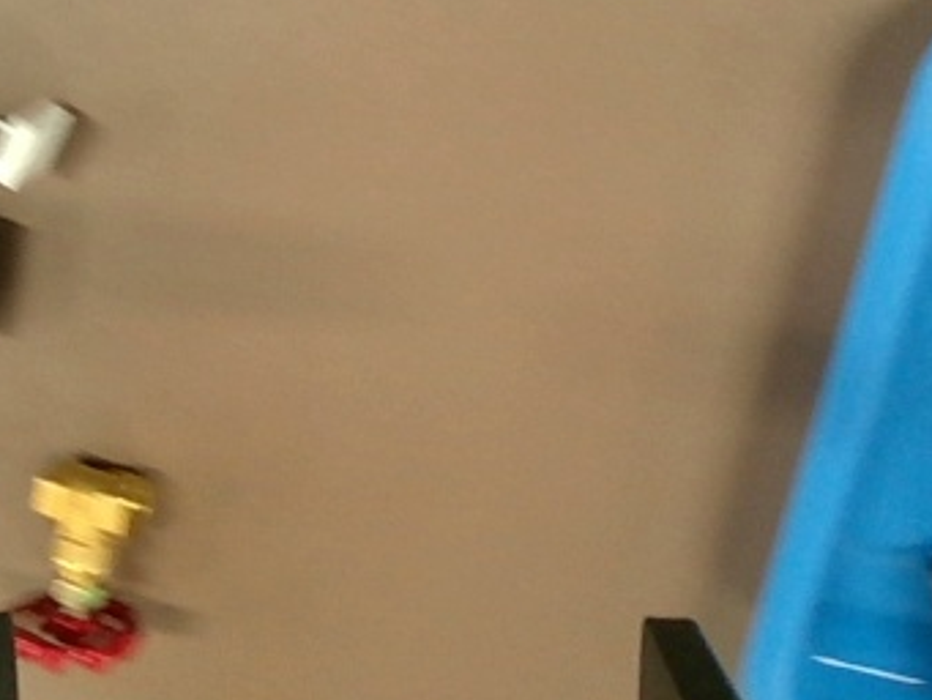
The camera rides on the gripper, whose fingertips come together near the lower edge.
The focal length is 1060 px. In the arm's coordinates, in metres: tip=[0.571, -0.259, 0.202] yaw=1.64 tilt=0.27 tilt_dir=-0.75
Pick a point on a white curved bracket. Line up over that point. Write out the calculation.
White curved bracket: pixel (12, 151)
Going straight down, the gripper lands at: (483, 294)
Offset right in the image: about -0.154 m
Offset up in the image: about 0.052 m
Image right, in the arm's axes = (cos(yaw), sin(yaw)) = (cos(1.64), sin(1.64)) = (-0.069, 0.998)
Image up, in the arm's axes = (-sin(yaw), cos(yaw)) = (-0.998, -0.069)
Move = offset right * image right + offset up * image up = -0.154 * (-0.069, 0.998) + 0.052 * (-0.998, -0.069) = (-0.041, -0.157) m
New position = tip + move = (0.571, -0.259) + (-0.041, -0.157) = (0.530, -0.416) m
Length of the move = sqrt((-0.041)^2 + (-0.157)^2) = 0.162 m
Already lined up (within 0.02 m)? 0.162 >= 0.02, so no
